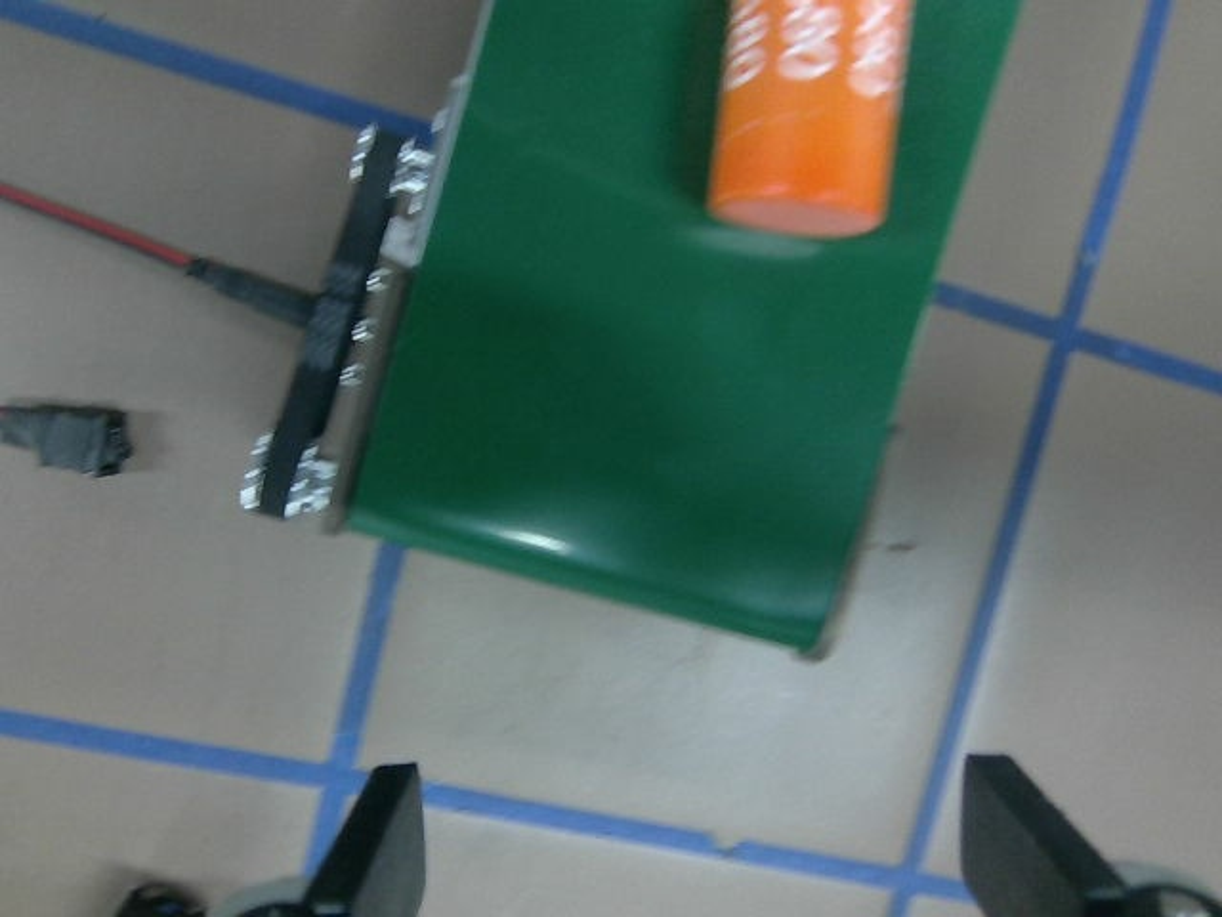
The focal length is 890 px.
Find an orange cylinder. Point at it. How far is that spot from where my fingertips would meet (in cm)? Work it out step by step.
Where the fingertips would meet: pixel (685, 779), depth ~ 16.0 cm
Orange cylinder: pixel (812, 71), depth ~ 23.2 cm
Ahead = object depth - fingertip depth = 23.2 - 16.0 = 7.2 cm
Right of the fingertips ~ 3.9 cm
Down from the fingertips ~ -16.0 cm
Total distance = sqrt(ahead**2 + right**2 + down**2) = sqrt(7.2**2 + 3.9**2 + (-16.0)**2) = 18.0 cm
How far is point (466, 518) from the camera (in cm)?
25.8
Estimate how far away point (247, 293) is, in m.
0.305
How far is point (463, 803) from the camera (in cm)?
34.3
